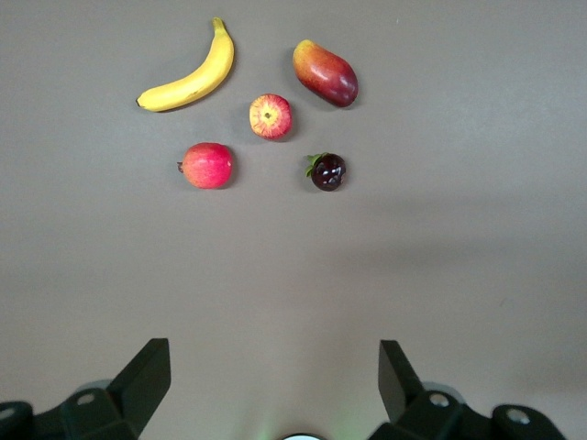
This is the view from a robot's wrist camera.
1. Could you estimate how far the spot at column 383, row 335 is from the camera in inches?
I'd say 26.4 in.
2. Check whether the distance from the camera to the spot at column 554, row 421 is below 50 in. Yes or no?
yes
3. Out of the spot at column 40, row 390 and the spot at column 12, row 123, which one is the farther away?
Probably the spot at column 40, row 390.
